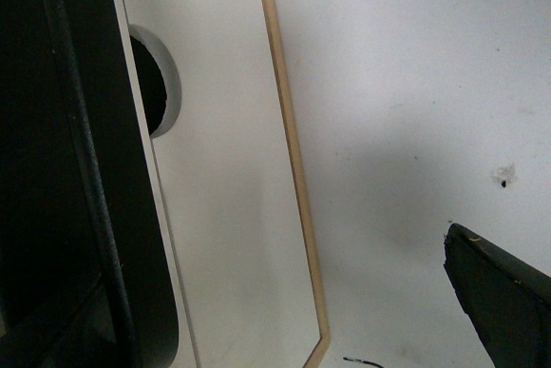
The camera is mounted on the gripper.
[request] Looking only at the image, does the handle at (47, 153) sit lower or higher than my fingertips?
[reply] In the image, the handle at (47, 153) appears higher than the fingertips.
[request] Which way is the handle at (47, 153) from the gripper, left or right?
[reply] The handle at (47, 153)? left.
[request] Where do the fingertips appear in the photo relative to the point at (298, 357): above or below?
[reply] In the photo, the fingertips are above the point at (298, 357).
